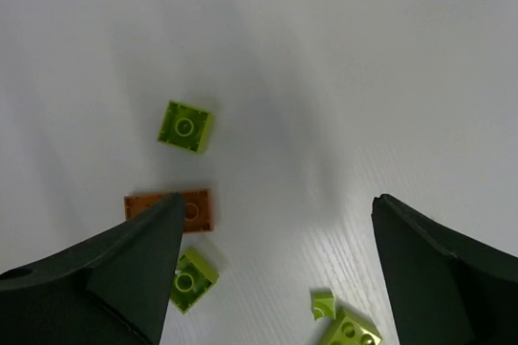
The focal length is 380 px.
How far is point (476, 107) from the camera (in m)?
0.291
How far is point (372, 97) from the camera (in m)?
0.291
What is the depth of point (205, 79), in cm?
29.2
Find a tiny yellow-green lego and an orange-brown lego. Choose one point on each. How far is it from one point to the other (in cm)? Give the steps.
Tiny yellow-green lego: at (323, 300), depth ≈ 27.6 cm
Orange-brown lego: at (198, 208), depth ≈ 28.0 cm
Offset in the image plane ≈ 11.5 cm
Depth offset = 28.0 - 27.6 = 0.4 cm
Total distance = √(offset in the image plane² + depth offset²) = √(11.5² + 0.4²) = 11.5 cm
